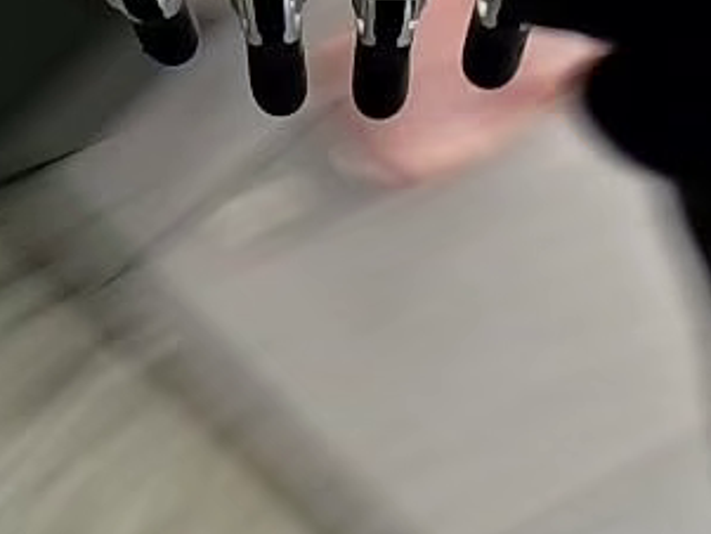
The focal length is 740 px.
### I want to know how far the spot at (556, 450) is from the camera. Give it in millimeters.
1251mm

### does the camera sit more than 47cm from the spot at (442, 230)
yes

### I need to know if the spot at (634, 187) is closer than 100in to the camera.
yes

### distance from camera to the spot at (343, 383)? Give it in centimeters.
132.6cm

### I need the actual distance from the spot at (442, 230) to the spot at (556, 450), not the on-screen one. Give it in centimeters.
41.1cm

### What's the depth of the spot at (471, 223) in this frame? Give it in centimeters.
115.1cm

